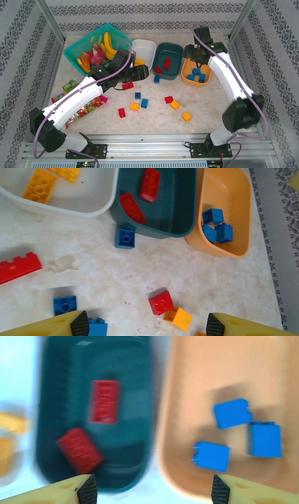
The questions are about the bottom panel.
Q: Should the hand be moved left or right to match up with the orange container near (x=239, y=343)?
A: Right, judging by the image.
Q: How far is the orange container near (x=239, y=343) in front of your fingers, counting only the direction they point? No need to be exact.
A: Still 0.25 metres.
